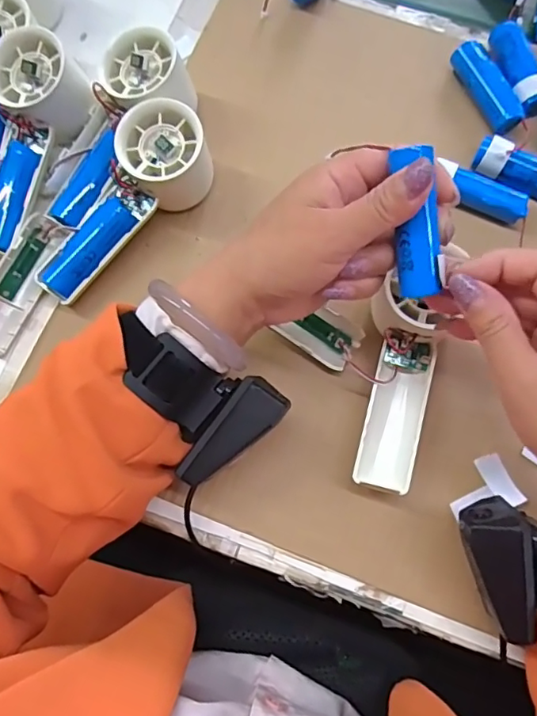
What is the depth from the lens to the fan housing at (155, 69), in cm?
38.8
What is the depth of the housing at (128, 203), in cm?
36.4
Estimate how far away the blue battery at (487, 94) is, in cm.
40.7
